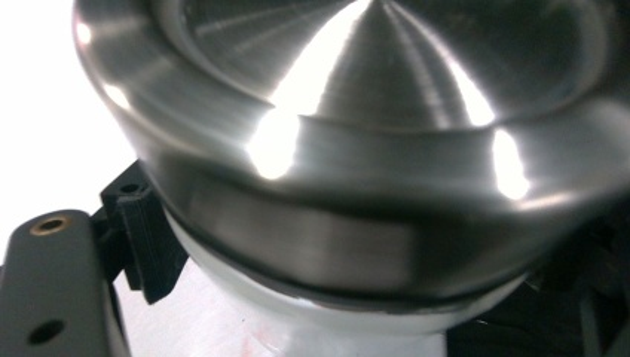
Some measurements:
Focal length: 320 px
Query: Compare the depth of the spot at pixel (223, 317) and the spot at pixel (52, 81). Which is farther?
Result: spot at pixel (52, 81)
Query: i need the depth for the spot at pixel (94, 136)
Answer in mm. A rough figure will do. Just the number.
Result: 248
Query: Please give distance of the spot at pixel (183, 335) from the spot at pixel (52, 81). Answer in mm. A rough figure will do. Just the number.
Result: 256
